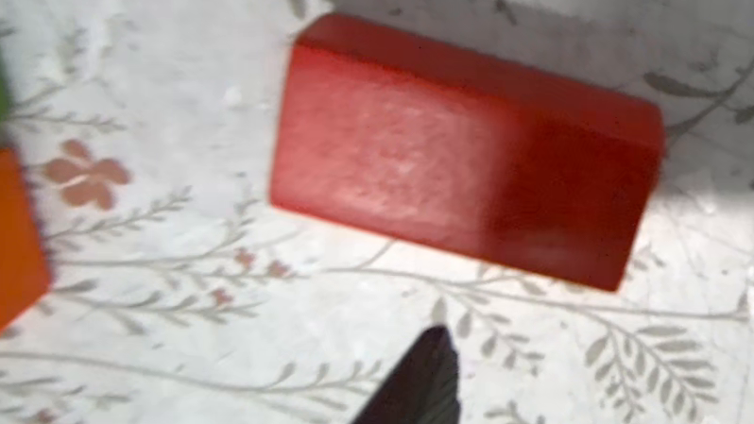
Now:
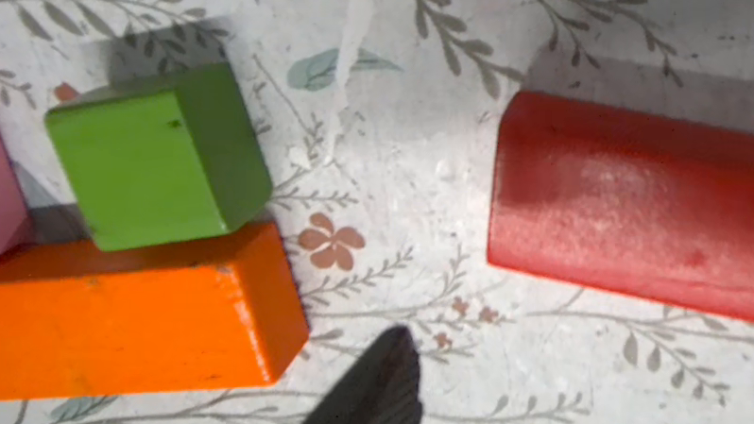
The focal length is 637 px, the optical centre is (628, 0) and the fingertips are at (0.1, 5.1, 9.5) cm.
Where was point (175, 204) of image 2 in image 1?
out of view
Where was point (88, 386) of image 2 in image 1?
out of view
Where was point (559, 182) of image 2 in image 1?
[363, 117]
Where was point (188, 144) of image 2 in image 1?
out of view
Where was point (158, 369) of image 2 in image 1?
out of view
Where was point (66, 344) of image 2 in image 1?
out of view
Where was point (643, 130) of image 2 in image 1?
[469, 69]
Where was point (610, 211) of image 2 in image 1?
[416, 150]
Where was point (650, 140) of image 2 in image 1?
[475, 80]
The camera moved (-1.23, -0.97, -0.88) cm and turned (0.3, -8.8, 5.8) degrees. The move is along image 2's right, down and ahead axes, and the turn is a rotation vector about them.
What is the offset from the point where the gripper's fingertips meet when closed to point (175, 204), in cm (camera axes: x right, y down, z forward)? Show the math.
Match in image 1: out of view, so can't triangulate
Depth ≈ 12.4 cm
Right of the camera ≈ -8.8 cm
Down from the camera ≈ 3.7 cm
Offset = (right, down, depth) − fingertips = (-8.8, 3.7, 12.4) − (0.1, 5.1, 9.5) = (-8.9, -1.4, 2.9) cm
Between the fingers? no
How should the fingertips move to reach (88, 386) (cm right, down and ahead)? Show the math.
Match in image 1: out of view, so can't triangulate
Depth ≈ 14.1 cm
Right of the camera ≈ -12.0 cm
Down from the camera ≈ 8.0 cm
Offset = (right, down, depth) − fingertips = (-12.0, 8.0, 14.1) − (0.1, 5.1, 9.5) = (-12.1, 2.9, 4.6) cm
Between the fingers? no
